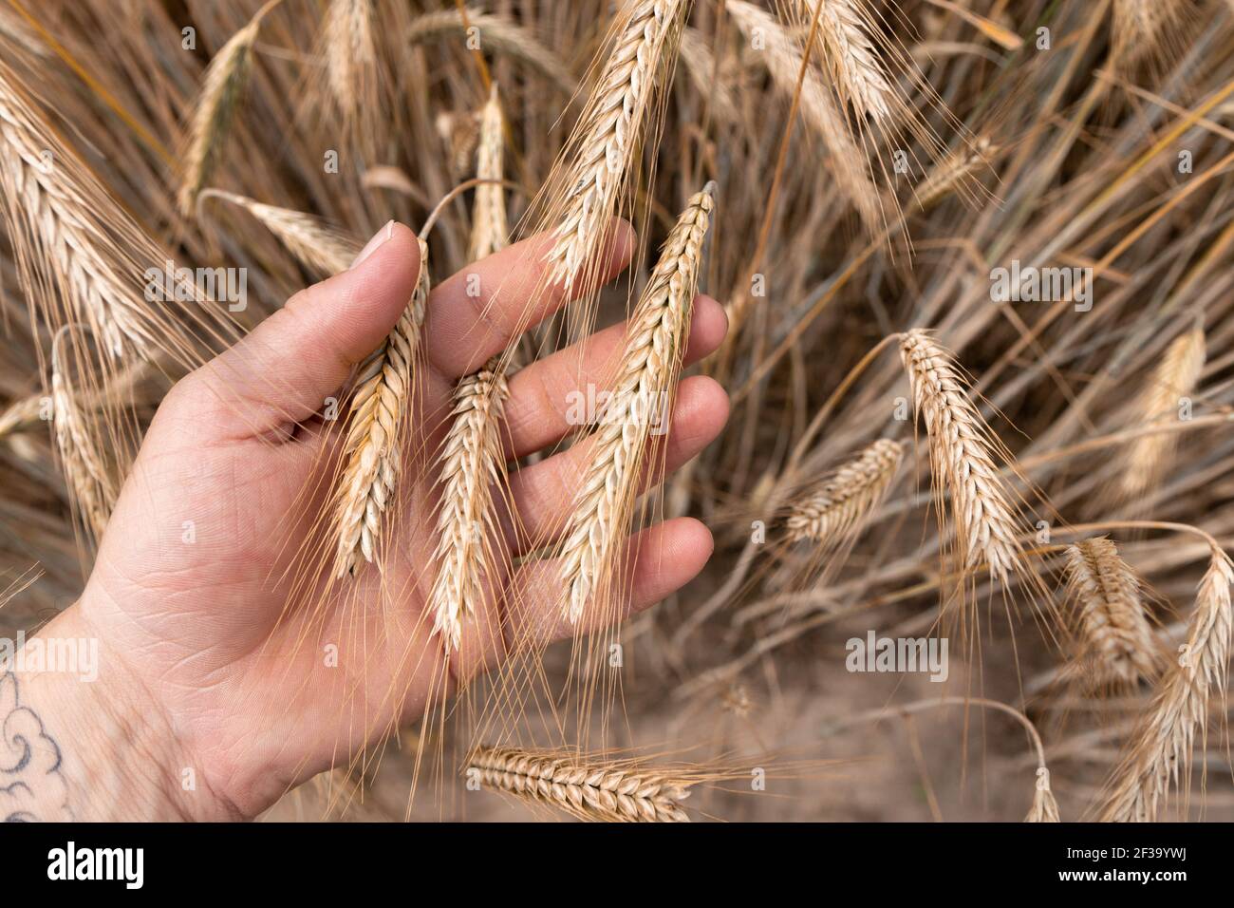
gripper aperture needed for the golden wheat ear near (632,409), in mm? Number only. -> 13
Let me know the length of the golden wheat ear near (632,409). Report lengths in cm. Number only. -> 10.3
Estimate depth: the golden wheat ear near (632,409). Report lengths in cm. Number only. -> 19.2
